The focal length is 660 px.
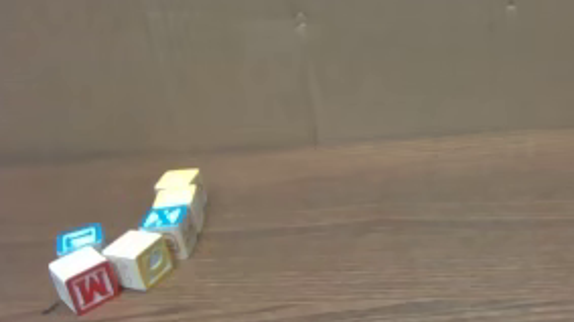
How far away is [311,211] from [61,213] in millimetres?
236

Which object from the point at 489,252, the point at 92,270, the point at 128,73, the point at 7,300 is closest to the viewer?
the point at 489,252

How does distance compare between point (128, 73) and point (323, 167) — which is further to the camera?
point (128, 73)

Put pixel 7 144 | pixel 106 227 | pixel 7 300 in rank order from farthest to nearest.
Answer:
pixel 7 144 → pixel 106 227 → pixel 7 300

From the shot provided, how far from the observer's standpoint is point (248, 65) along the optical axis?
0.65m

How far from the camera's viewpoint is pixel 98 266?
1.537 ft

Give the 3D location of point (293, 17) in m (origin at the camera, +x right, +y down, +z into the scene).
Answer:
(0.008, -0.132, 0.612)

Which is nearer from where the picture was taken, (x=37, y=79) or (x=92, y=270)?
(x=92, y=270)

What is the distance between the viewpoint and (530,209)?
1.539ft

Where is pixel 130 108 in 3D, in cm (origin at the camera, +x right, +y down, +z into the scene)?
(-15.4, -5.3, 70.3)

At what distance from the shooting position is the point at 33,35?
699mm

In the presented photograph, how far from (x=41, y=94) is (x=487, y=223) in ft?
1.60

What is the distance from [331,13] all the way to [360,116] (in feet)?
0.34

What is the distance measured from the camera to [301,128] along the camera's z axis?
2.156 ft

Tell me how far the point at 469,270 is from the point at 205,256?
198mm

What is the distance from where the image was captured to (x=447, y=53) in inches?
22.99

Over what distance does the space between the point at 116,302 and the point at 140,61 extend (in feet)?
0.92

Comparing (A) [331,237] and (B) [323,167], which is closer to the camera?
(A) [331,237]

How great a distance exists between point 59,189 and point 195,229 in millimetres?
208

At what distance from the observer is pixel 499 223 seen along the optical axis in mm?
461

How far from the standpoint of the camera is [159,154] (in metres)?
0.71

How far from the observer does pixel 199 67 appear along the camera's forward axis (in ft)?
2.17

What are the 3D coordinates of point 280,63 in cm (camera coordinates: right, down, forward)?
(-0.3, -9.2, 63.4)
